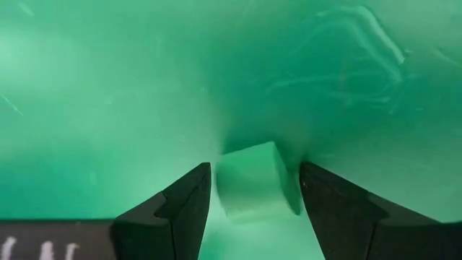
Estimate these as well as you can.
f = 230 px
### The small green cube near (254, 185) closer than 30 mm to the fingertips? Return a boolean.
true

